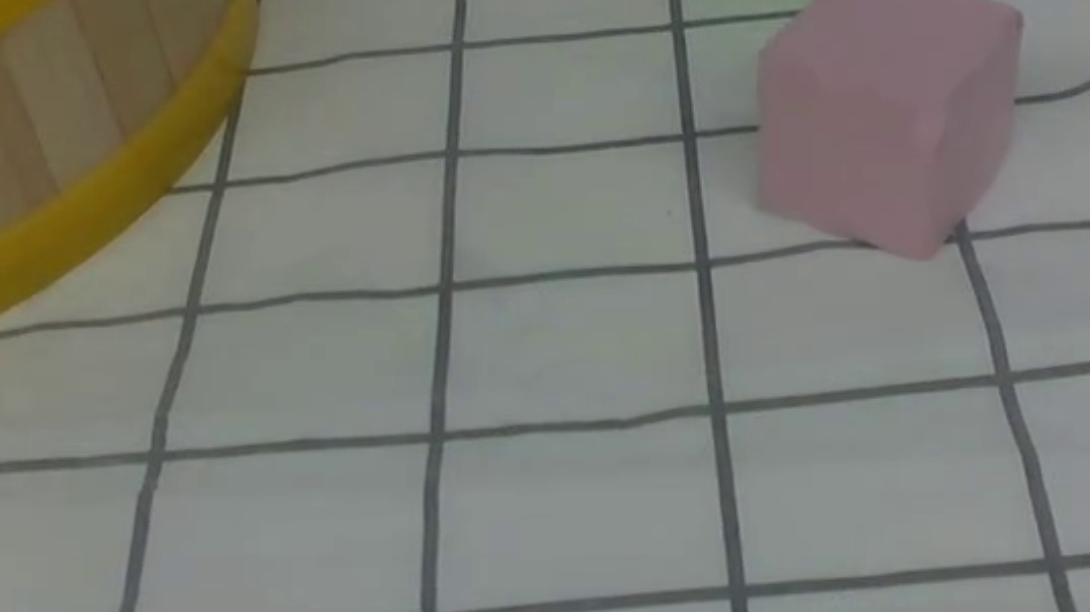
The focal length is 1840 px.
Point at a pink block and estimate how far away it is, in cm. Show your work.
Position in the image: (891, 66)
Edge pixels: (759, 78), (1009, 144)
Span in pixels = sqrt((1009 - 759)^2 + (144 - 78)^2) = 259 px
Actual span: about 4.9 cm
Depth = focal length * actual span / span in pixels = 1840 * 4.9 / 259 = 34.8 cm
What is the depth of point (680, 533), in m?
0.292
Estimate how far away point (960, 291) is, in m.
0.323
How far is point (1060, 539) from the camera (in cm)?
28.1
